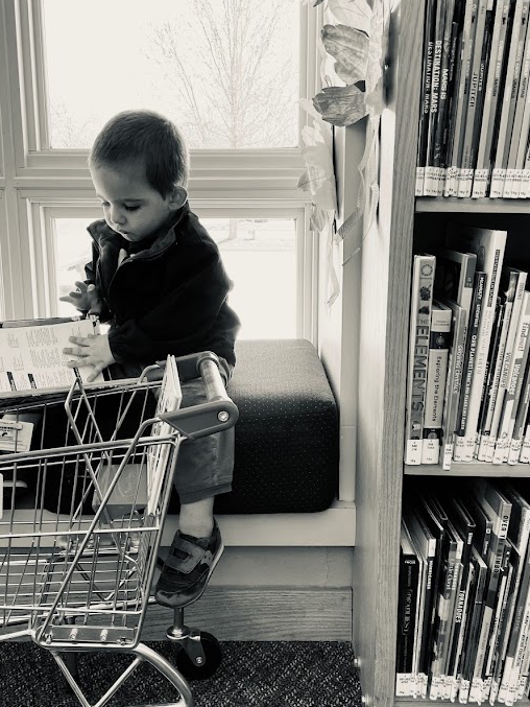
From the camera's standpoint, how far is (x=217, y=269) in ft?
5.32

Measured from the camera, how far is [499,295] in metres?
1.26

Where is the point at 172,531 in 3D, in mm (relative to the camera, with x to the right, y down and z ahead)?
(-204, 391, 1612)

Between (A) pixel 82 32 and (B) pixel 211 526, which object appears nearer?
(B) pixel 211 526

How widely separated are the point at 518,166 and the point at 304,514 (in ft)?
2.80

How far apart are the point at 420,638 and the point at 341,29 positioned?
1.13 meters

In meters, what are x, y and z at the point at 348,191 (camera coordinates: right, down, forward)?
(0.17, -0.33, 1.48)

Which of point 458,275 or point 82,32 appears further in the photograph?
point 82,32

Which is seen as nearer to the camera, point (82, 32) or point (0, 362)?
point (0, 362)

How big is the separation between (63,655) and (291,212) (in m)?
1.26

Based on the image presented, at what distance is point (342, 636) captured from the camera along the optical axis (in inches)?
67.3

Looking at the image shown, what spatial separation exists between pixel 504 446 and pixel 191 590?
2.12 feet

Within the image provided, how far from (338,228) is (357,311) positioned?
0.18 meters

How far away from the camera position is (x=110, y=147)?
1.54 meters

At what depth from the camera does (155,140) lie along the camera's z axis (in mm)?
1572

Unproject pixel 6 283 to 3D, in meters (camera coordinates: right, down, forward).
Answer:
(-0.74, -0.20, 2.08)

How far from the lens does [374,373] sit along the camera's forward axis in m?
1.37

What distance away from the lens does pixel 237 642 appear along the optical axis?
5.57 feet

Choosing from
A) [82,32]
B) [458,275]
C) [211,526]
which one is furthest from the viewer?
[82,32]

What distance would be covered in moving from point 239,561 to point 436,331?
2.47 feet

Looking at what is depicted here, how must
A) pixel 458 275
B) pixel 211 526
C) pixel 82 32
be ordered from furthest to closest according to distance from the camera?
pixel 82 32 > pixel 211 526 > pixel 458 275

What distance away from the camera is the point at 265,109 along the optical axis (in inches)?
79.2

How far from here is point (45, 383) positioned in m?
1.48
